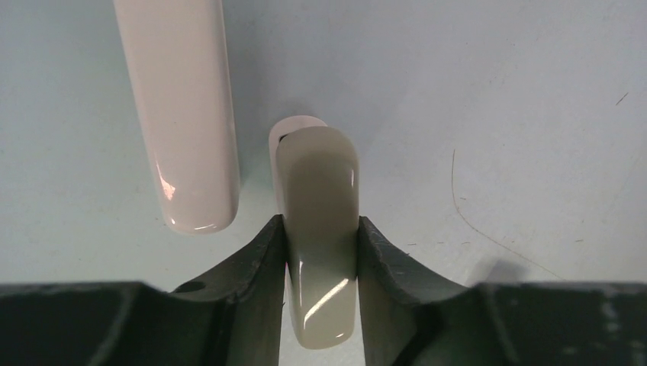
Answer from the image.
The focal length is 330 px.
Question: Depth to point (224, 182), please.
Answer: 12.2 cm

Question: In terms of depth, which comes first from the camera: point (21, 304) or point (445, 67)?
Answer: point (21, 304)

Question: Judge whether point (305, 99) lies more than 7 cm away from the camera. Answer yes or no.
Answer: yes

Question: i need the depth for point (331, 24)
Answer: 15.1 cm

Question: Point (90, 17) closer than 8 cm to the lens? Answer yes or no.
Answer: no

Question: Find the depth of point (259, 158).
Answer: 16.1 cm

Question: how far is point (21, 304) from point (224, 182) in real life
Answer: 9.0 cm

